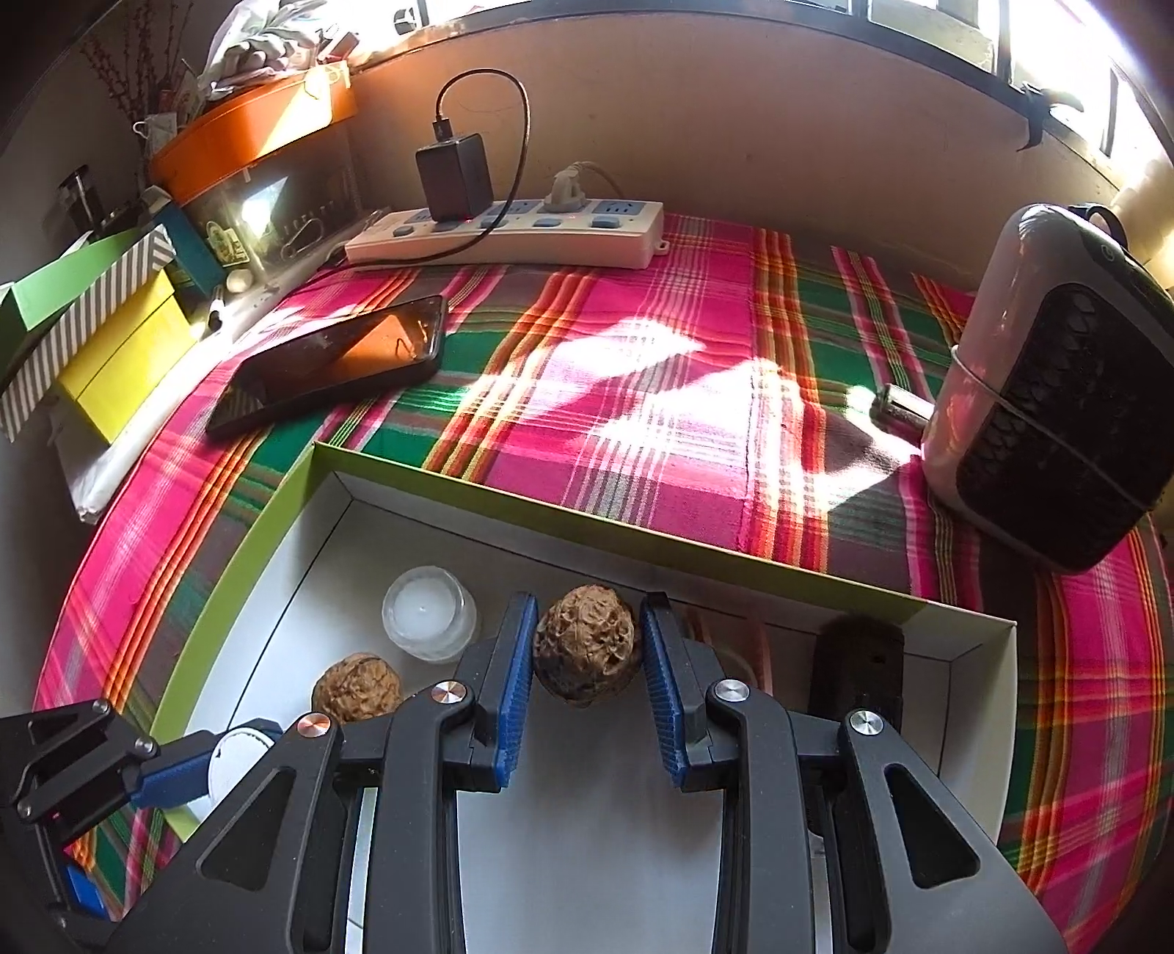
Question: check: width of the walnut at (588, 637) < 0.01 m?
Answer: No

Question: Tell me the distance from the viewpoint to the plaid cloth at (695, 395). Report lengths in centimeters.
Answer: Roughly 19.0 cm

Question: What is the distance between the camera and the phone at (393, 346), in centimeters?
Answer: Roughly 21.7 cm

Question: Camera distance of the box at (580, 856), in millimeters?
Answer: Roughly 94 mm

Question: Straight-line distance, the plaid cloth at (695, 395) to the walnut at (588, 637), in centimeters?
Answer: Roughly 12.6 cm

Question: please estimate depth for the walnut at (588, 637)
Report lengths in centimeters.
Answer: Roughly 10.1 cm

